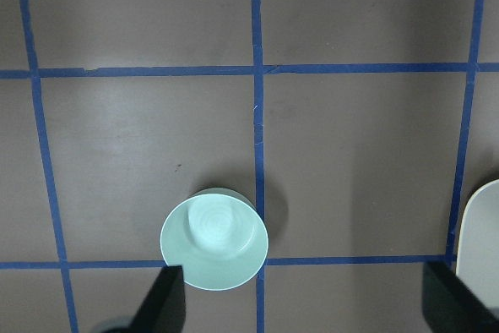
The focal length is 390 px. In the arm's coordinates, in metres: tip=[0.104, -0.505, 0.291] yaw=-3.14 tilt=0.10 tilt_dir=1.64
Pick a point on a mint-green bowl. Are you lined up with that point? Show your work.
Mint-green bowl: pixel (214, 241)
Going straight down, the gripper lands at: (281, 132)
Offset right in the image ≈ -0.082 m
Offset up in the image ≈ -0.137 m
Image right, in the arm's axes = (cos(yaw), sin(yaw)) = (cos(-3.14), sin(-3.14)) = (-1.000, -0.002)
Image up, in the arm's axes = (-sin(yaw), cos(yaw)) = (0.002, -1.000)
Move = offset right * image right + offset up * image up = -0.082 * (-1.000, -0.002) + (-0.137) * (0.002, -1.000) = (0.082, 0.137) m
New position = tip + move = (0.104, -0.505) + (0.082, 0.137) = (0.186, -0.368) m
Distance to move = sqrt(0.082^2 + 0.137^2) = 0.160 m
Lined up (within 0.02 m)? 0.160 >= 0.02, so no
